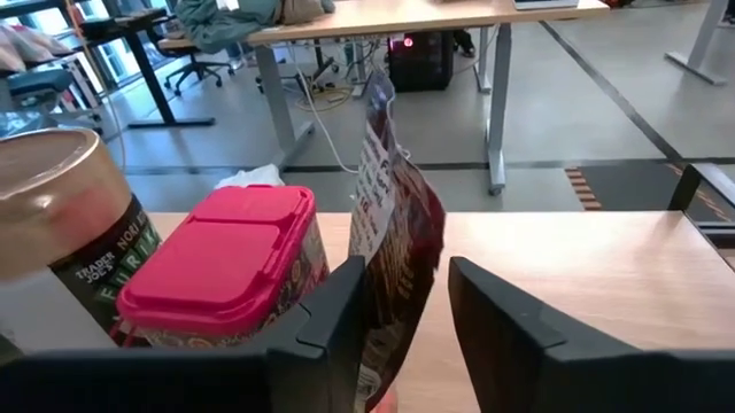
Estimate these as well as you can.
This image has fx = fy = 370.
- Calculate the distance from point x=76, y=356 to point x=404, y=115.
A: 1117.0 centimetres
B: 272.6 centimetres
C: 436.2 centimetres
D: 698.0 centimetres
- B
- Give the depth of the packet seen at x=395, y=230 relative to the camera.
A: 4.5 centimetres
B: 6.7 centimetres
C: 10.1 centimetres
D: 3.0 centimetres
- C
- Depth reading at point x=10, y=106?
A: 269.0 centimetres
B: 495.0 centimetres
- A
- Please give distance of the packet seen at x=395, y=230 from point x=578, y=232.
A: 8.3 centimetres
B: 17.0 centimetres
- B
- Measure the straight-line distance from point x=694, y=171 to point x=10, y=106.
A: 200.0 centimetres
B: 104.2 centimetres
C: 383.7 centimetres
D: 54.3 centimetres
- C
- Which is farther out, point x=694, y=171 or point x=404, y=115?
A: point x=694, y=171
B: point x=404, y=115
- B
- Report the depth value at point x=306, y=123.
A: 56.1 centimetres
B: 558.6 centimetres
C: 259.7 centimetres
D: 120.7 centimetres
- C
